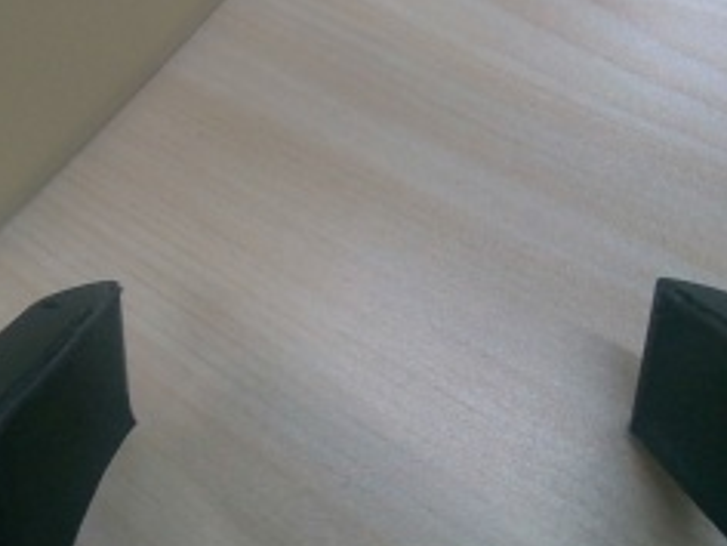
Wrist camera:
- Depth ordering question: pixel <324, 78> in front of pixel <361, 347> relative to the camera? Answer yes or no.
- No.
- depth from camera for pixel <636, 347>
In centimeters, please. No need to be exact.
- 11 centimeters.
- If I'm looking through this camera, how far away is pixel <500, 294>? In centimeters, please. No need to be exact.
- 12 centimeters.
